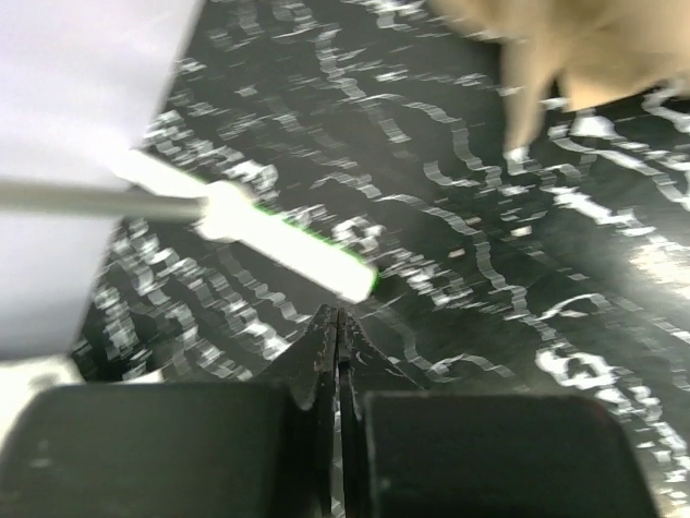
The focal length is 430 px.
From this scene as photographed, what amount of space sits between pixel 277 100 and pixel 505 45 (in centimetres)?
21.6

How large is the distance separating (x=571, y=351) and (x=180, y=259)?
40.5cm

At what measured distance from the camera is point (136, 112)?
50.8cm

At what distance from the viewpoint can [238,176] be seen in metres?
0.446

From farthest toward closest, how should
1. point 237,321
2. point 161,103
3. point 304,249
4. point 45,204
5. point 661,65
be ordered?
1. point 161,103
2. point 237,321
3. point 304,249
4. point 45,204
5. point 661,65

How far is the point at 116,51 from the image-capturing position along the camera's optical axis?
45.8cm

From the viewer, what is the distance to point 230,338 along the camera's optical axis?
0.441 metres

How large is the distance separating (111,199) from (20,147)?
7.74 inches

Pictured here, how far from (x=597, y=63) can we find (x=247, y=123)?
0.314m

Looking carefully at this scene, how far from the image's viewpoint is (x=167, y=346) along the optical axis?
1.624 ft

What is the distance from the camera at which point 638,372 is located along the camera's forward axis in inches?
10.17

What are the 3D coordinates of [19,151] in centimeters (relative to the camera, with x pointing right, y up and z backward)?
(-33.6, 11.1, -43.6)

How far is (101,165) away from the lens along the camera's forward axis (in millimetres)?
507

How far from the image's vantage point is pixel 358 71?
1.229 ft

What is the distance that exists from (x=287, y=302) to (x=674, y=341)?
0.295m

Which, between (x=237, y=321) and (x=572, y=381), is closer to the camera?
(x=572, y=381)

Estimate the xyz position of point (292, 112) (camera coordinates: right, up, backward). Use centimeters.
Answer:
(-5.1, 14.1, -41.2)

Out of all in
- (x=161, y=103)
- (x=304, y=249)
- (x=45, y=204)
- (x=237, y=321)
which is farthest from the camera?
(x=161, y=103)

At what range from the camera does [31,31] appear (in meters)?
0.397

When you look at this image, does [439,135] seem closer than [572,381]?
No

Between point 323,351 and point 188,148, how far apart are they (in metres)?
0.450

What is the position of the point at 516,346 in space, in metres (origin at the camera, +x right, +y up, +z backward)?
(0.120, -0.061, -0.296)

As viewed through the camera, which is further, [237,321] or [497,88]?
[237,321]
